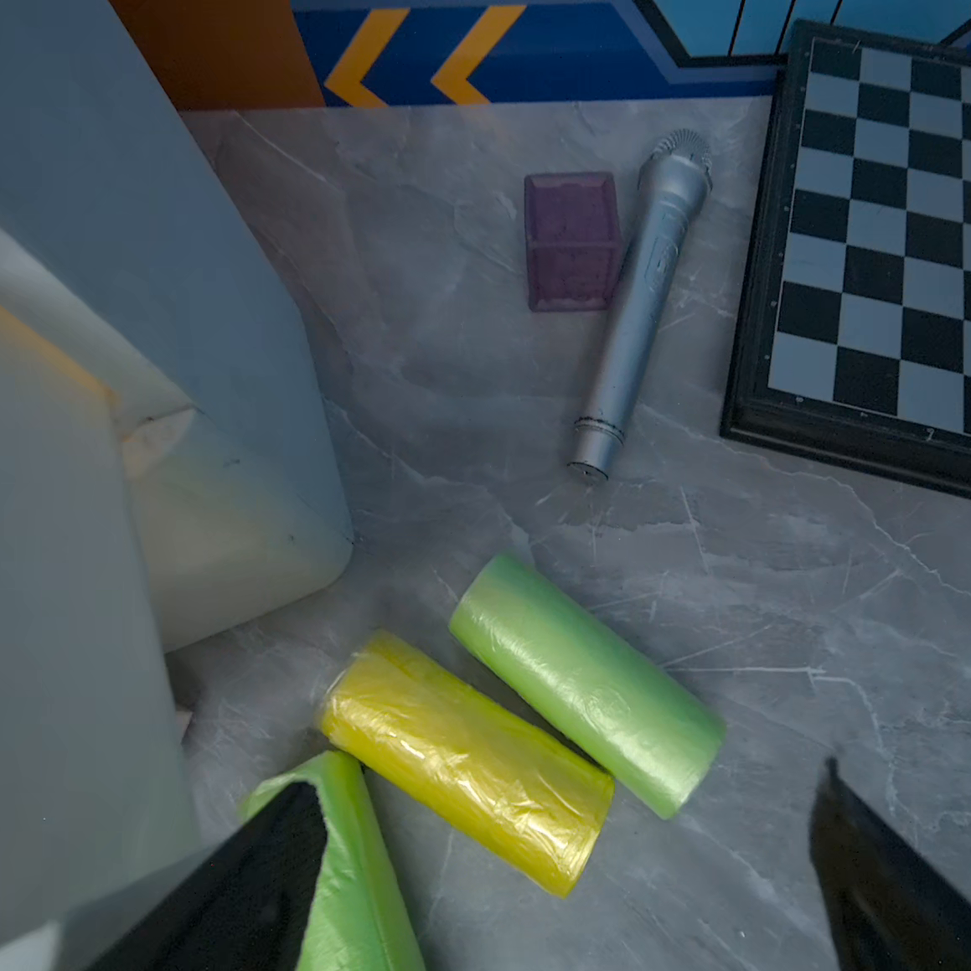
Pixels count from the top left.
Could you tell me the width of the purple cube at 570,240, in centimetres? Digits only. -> 5.6
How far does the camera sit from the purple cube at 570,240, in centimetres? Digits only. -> 32.8
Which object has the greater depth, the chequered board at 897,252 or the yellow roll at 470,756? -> chequered board
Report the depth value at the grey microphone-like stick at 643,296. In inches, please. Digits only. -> 13.4
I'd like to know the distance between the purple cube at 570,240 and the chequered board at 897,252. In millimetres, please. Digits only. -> 203
